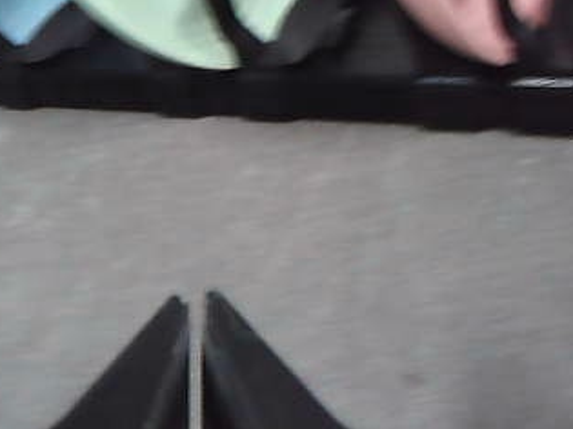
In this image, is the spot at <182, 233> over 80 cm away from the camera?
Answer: no
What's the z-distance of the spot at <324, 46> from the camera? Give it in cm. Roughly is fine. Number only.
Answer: 39
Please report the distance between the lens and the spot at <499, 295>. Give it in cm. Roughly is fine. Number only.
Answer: 27
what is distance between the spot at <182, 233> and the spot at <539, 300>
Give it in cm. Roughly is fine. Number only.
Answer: 14
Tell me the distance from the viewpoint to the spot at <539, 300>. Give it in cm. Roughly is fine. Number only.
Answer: 27
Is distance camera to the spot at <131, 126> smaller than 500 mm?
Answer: yes
